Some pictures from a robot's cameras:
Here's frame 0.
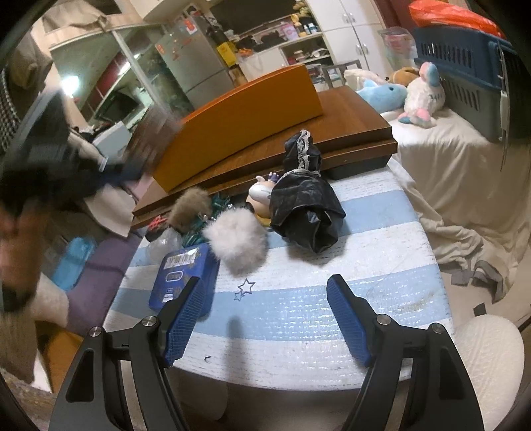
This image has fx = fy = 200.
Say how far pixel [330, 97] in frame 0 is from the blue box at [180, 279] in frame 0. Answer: ~30.9 cm.
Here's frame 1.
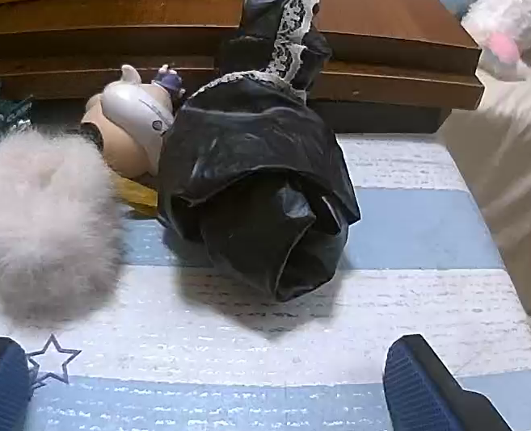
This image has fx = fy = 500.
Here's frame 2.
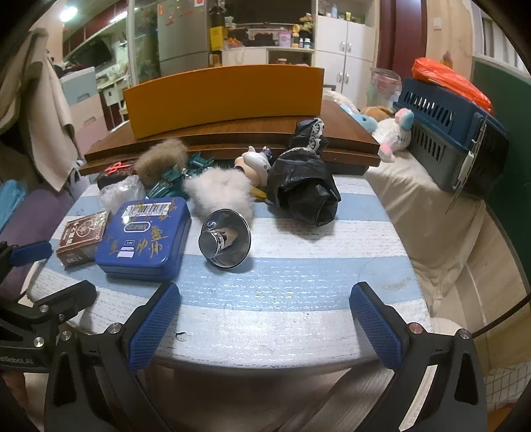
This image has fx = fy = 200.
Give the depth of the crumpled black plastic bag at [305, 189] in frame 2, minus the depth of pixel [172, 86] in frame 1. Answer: -3.9 cm.
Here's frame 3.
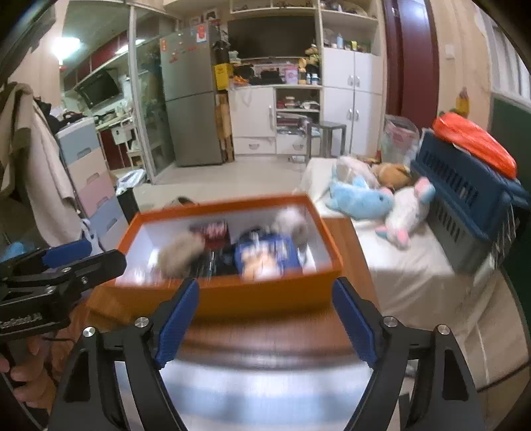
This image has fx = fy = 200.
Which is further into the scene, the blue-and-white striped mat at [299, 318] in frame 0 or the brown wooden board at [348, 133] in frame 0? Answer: The brown wooden board.
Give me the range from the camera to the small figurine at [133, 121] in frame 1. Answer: ~14.7 cm.
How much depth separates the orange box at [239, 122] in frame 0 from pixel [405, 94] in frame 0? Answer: ~17.7 cm.
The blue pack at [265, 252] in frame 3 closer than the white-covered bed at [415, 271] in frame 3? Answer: Yes.
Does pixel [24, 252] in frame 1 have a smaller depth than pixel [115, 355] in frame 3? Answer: No.
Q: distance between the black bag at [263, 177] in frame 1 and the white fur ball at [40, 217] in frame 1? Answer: ~5.6 cm.
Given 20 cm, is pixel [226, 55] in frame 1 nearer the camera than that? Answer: Yes.
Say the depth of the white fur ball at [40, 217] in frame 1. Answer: ~11.4 cm.
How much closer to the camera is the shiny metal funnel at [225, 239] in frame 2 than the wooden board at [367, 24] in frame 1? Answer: 6.8 cm.
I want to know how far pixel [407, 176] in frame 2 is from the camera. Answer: ~45.5 cm.
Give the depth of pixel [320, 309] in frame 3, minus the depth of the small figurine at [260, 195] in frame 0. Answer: 2.8 cm.
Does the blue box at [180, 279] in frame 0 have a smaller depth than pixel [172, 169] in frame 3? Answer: Yes.
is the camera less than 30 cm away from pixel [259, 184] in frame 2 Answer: Yes.
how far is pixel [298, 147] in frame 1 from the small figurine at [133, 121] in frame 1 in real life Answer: ~5.7 cm.
